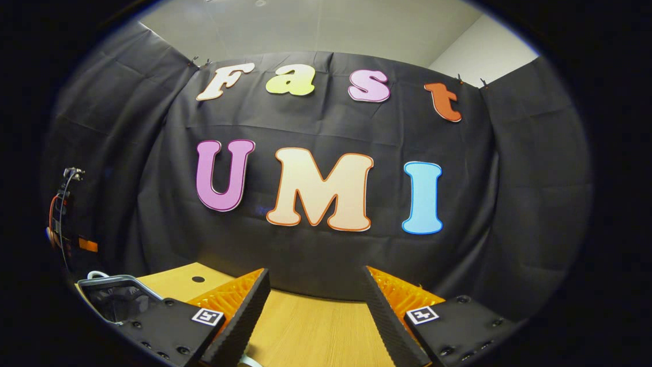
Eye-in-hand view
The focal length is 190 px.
Estimate the distance between the camera and the spot at [184, 228].
[A] 17 cm [B] 25 cm [C] 60 cm [D] 39 cm
-> C
How far from the spot at [283, 142] is the spot at [184, 228]?
[A] 60 cm [B] 93 cm [C] 145 cm
-> A
Compared with the spot at [319, 62], is the spot at [187, 182] farther from the camera?
[A] No [B] Yes
-> A
